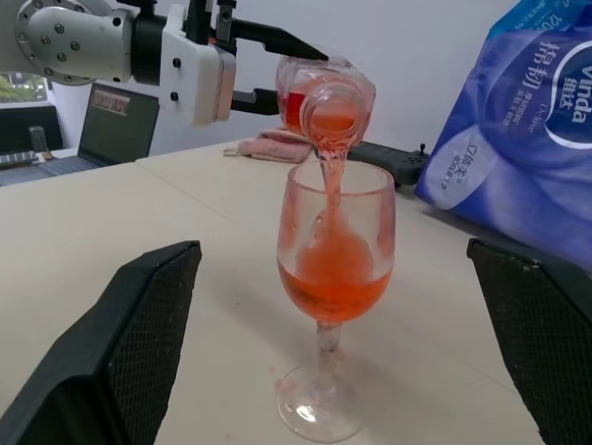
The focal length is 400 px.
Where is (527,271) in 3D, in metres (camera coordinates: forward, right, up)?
(0.079, 0.046, -0.010)

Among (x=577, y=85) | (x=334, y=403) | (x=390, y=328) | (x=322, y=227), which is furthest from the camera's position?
(x=577, y=85)

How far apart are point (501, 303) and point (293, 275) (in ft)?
0.52

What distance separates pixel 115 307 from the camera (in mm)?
67

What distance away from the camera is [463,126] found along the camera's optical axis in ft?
1.83

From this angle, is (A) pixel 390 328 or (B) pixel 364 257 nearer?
(B) pixel 364 257

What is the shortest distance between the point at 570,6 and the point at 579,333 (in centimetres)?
65.3

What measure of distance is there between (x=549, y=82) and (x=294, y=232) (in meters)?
0.45

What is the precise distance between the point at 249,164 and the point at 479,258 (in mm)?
720

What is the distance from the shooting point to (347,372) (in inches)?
12.49

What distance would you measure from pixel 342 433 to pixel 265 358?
0.08 m

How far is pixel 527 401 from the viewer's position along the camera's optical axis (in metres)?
0.08

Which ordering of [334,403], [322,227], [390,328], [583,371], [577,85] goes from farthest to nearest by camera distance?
[577,85], [390,328], [334,403], [322,227], [583,371]

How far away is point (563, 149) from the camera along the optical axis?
47.1cm

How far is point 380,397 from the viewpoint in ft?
0.98

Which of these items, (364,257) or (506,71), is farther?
(506,71)

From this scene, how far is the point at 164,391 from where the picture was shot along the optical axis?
77 mm

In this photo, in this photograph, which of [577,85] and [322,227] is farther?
[577,85]

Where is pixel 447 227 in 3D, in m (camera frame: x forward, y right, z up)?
(0.574, 0.216, -0.007)

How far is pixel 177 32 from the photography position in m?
0.25

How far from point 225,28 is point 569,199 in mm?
420

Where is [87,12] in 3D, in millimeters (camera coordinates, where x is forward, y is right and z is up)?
(261, -138, 139)

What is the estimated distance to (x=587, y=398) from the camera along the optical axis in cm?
6.3
